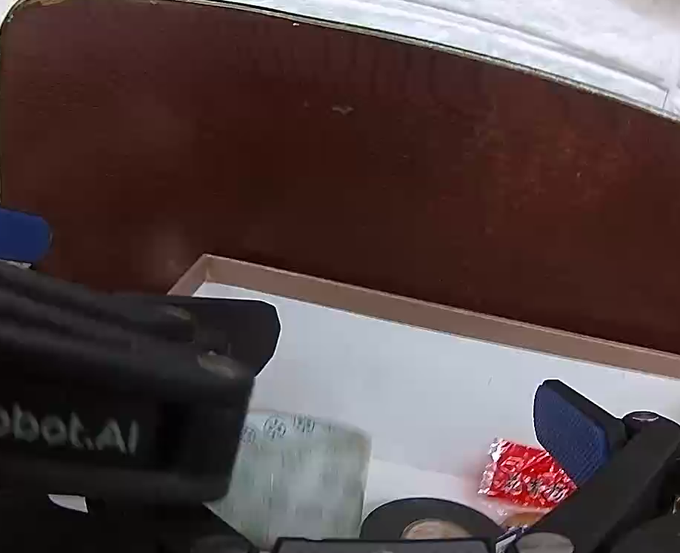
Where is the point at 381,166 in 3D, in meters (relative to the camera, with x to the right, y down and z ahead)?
(0.019, -0.051, 0.254)

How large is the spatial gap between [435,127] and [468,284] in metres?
0.08

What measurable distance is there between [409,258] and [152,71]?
158mm

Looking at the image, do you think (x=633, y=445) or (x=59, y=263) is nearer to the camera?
(x=633, y=445)

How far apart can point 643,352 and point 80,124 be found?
0.32 meters

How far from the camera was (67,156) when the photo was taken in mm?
277

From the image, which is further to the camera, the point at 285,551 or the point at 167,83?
the point at 167,83

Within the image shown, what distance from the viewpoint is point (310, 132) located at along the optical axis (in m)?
0.25

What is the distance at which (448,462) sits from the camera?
0.955 ft

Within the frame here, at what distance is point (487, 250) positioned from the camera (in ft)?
0.86

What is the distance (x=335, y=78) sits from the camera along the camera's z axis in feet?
0.79

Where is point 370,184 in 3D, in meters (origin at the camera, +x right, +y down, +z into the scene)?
(0.014, -0.043, 0.258)

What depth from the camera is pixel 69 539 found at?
0.06m

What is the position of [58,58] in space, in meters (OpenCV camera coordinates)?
(-0.154, -0.116, 0.255)

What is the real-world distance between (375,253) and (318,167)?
0.166 ft

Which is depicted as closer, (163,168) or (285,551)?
(285,551)

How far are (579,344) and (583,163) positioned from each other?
0.09 metres

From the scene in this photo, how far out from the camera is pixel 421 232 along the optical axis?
264mm

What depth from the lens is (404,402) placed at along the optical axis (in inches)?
11.00

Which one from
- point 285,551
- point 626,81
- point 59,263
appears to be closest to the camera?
point 285,551

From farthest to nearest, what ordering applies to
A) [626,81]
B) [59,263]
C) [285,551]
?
[59,263]
[626,81]
[285,551]

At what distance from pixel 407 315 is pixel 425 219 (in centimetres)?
4.7

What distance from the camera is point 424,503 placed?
0.864 ft
